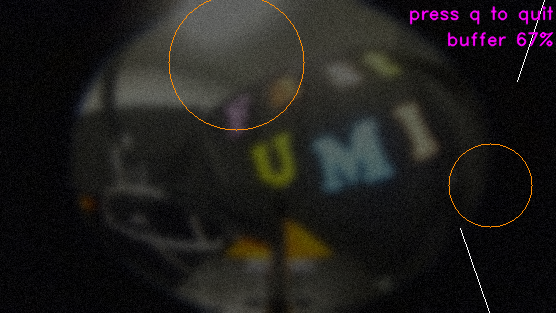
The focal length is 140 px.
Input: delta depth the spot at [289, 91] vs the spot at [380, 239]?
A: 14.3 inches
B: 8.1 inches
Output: A
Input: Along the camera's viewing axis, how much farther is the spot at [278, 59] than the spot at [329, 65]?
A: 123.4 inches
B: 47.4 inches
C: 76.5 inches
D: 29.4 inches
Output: B
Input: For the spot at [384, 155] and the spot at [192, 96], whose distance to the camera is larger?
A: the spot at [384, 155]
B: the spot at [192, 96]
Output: B
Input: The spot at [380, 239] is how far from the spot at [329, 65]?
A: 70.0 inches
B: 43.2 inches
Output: B
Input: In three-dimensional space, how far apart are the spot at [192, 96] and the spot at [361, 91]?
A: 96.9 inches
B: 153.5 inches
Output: A
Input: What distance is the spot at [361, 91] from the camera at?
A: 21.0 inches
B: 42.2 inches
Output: A
